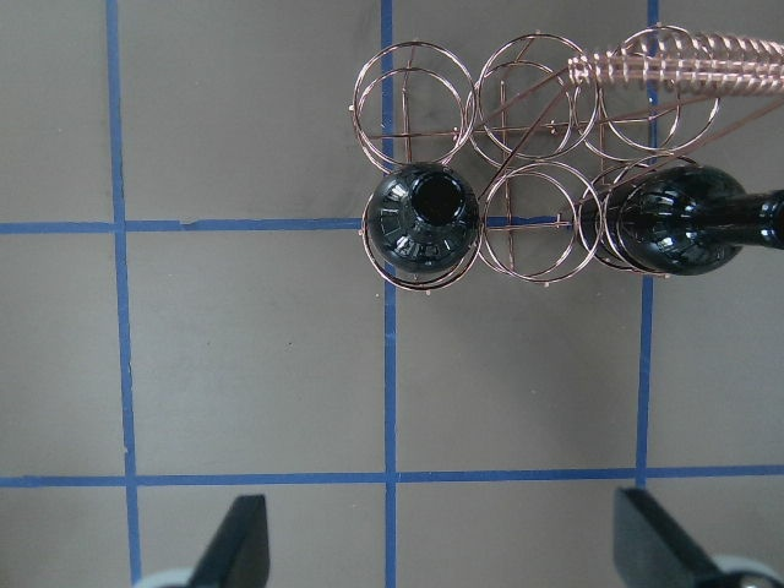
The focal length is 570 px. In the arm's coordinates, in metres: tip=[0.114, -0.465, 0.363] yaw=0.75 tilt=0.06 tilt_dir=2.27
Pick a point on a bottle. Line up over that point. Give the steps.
Bottle: at (423, 208)
Spot straight below the gripper: (408, 343)
Offset right in the image: about 0.003 m
Offset up in the image: about 0.094 m
Image right, in the arm's axes = (cos(yaw), sin(yaw)) = (cos(0.75), sin(0.75)) = (0.732, 0.682)
Image up, in the arm's axes = (-sin(yaw), cos(yaw)) = (-0.682, 0.732)
Move = offset right * image right + offset up * image up = 0.003 * (0.732, 0.682) + 0.094 * (-0.682, 0.732) = (-0.062, 0.071) m
Goal = tip + move = (0.114, -0.465) + (-0.062, 0.071) = (0.052, -0.394) m
Distance to move = sqrt((-0.062)^2 + 0.071^2) = 0.094 m
Already lined up (within 0.02 m)? 0.094 >= 0.02, so no
